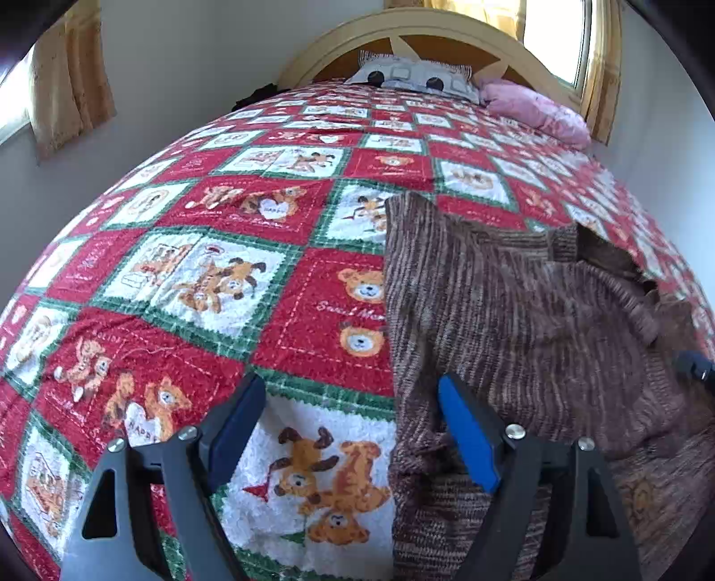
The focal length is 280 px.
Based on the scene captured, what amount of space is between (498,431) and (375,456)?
0.171 ft

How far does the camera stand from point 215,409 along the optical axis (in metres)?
0.080

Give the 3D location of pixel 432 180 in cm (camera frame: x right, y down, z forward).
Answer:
(8.4, -12.5, 24.5)

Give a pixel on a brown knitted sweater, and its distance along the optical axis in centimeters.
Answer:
(515,321), 13.3 centimeters

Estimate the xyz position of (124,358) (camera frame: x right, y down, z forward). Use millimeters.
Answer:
(-128, 31, 115)

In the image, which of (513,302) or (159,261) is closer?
(513,302)

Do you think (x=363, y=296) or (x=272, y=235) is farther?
(x=272, y=235)

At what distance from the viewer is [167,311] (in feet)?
0.457

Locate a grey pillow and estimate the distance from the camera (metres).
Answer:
[411,78], 0.898 metres

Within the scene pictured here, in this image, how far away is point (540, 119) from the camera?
0.778 meters

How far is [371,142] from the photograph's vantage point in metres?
0.322

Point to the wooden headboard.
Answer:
(415, 33)

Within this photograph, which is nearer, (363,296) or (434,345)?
(434,345)

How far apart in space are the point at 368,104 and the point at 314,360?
73.4cm

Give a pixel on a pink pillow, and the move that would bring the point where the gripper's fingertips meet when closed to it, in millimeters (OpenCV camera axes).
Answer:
(536, 109), offset (841, -907, 633)

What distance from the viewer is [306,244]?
18.4 cm

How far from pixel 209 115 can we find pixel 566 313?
1.876m

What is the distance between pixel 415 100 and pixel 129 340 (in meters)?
0.966

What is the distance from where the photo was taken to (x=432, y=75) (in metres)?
0.872

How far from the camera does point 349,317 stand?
14.6 centimetres

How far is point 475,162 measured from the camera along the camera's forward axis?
0.984 feet
